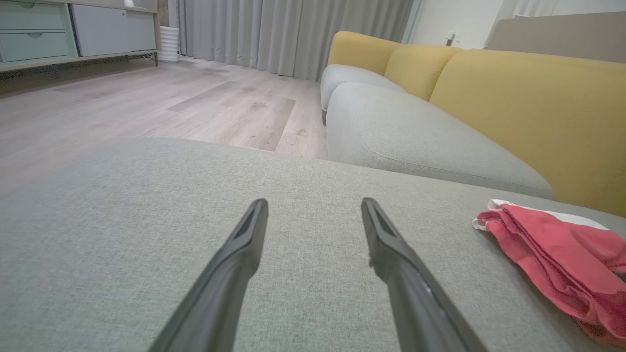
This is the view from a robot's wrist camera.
depth to the garment at (552, 244)	199 mm
depth to the low cabinet at (73, 34)	1431 mm
depth to the spot at (283, 81)	2916 mm
depth to the spot at (217, 194)	251 mm
depth to the spot at (165, 144)	350 mm
depth to the spot at (503, 60)	968 mm
measured depth of the spot at (238, 150)	380 mm
depth at the spot at (87, 83)	1578 mm
